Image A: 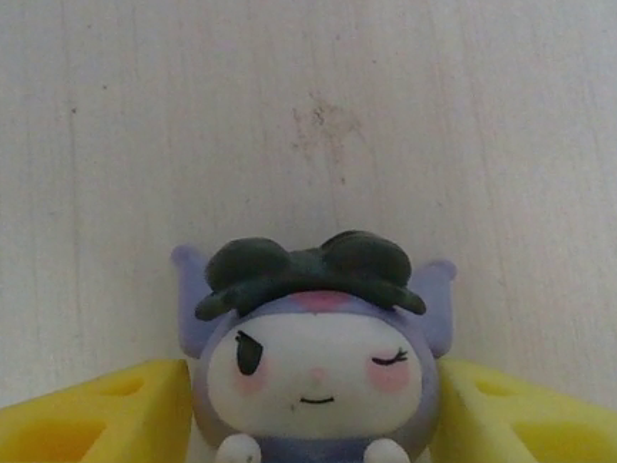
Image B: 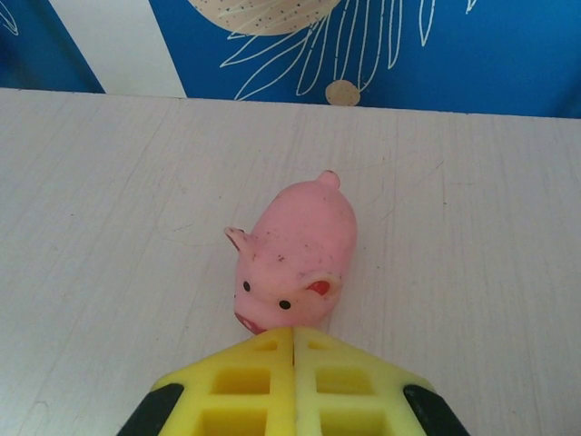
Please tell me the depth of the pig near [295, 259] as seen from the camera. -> 8.9 centimetres
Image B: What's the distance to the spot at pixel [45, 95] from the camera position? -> 18.4 centimetres
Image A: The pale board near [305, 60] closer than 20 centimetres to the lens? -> Yes
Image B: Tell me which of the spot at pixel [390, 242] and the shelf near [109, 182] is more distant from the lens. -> The shelf near [109, 182]
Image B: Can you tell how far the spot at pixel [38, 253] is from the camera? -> 13.0 centimetres
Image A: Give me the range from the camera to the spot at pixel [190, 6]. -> 10.9 centimetres
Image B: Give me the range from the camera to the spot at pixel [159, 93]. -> 43.2 centimetres
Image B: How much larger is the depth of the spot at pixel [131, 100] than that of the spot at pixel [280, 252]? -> 8.5 centimetres
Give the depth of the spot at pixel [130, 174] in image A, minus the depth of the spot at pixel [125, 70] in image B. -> -31.1 centimetres
